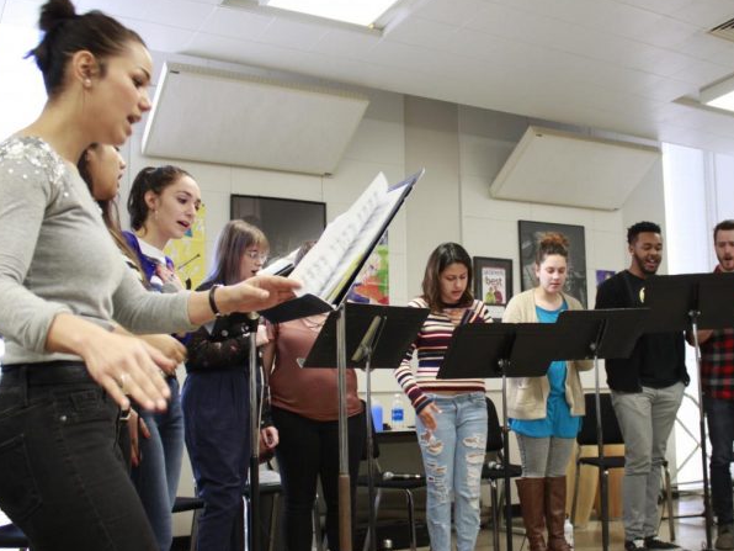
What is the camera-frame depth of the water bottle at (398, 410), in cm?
558.6
